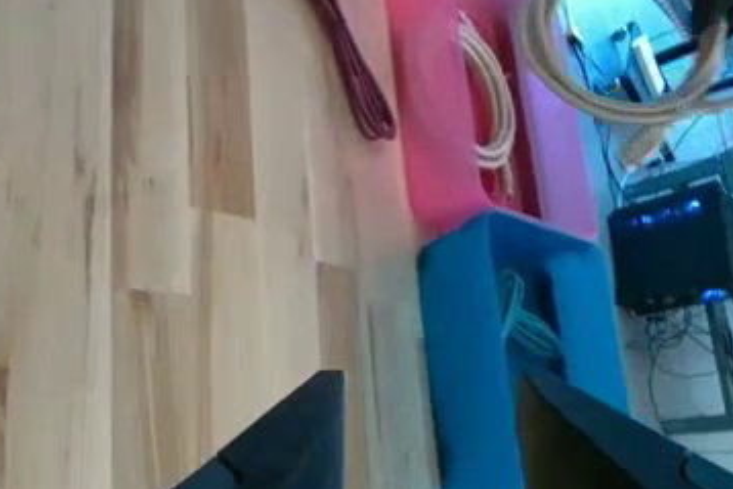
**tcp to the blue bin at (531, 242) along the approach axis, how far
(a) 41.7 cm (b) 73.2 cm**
a

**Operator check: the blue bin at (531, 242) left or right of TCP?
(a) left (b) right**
b

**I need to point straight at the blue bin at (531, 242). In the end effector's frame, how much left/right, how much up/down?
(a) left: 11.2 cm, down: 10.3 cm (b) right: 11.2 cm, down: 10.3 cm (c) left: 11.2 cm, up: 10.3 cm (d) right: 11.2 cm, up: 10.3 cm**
b

